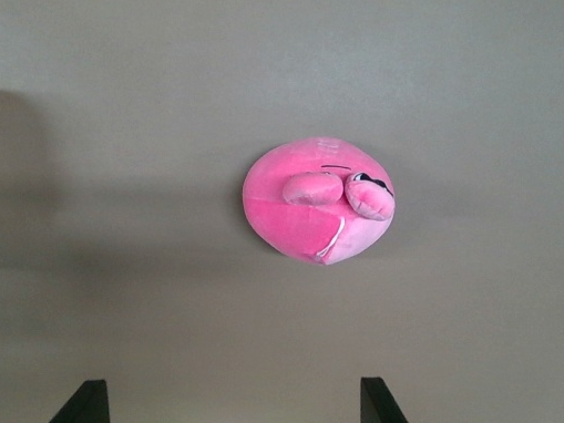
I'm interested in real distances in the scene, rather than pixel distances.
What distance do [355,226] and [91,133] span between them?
1.247ft

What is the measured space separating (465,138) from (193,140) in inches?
14.59

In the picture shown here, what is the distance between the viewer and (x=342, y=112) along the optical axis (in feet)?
1.920

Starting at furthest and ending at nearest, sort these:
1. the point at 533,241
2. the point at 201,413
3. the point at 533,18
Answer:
the point at 201,413 → the point at 533,241 → the point at 533,18

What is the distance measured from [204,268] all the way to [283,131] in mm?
227

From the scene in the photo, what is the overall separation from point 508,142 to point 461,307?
24.5 cm

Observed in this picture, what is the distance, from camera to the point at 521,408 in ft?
2.229

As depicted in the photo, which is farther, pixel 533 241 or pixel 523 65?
pixel 533 241

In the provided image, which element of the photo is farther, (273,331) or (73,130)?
(273,331)

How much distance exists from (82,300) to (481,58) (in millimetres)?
656

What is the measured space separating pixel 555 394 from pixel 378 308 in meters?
0.322

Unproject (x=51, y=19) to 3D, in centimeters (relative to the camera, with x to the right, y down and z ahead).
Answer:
(-30.1, -25.1, 55.4)

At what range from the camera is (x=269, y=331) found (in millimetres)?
646

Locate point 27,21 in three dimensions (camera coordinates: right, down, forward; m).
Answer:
(-0.334, -0.249, 0.554)

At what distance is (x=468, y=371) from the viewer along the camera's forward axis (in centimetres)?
66.5

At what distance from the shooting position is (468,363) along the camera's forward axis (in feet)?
2.172

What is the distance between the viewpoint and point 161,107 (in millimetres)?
579

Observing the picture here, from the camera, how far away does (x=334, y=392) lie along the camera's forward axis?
66.8 cm

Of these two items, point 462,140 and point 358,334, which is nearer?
point 462,140

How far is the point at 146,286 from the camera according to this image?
62.8cm

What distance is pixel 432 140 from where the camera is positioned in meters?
0.595

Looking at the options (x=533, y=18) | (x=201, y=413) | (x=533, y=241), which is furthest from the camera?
(x=201, y=413)

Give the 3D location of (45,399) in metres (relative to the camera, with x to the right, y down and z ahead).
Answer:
(-0.384, 0.305, 0.662)
